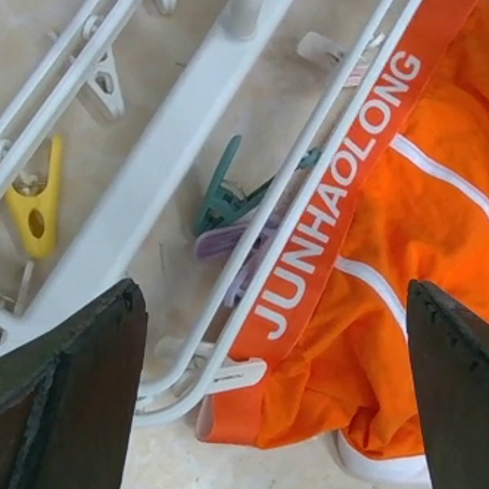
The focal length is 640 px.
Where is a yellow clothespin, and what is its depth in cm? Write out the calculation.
Location: (33, 192)
Edge pixels: (5, 196), (58, 198)
Span in pixels = sqrt((58 - 5)^2 + (198 - 196)^2) = 53 px
True span ≈ 2.4 cm
Depth = focal length * true span / span in pixels = 640 * 2.4 / 53 = 29.0 cm
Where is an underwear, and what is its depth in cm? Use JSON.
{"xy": [436, 208], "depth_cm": 35.7}
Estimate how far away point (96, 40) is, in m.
0.319
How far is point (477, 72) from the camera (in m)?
0.371
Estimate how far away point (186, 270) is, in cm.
32.6
